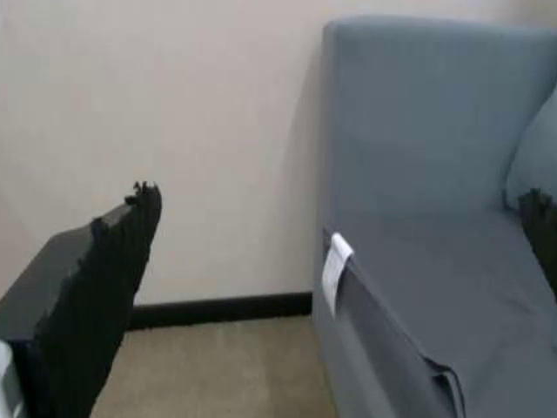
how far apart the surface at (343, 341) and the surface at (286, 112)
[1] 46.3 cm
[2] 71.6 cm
1
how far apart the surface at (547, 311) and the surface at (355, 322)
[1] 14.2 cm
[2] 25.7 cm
2
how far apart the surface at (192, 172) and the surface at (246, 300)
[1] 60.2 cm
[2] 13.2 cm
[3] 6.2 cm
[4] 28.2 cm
4
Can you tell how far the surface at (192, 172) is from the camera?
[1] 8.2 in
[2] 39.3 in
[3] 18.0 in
2
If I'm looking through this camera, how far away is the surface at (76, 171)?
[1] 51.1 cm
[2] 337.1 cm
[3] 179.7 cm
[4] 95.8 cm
4
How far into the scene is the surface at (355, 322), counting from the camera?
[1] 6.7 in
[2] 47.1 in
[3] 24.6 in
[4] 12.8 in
3
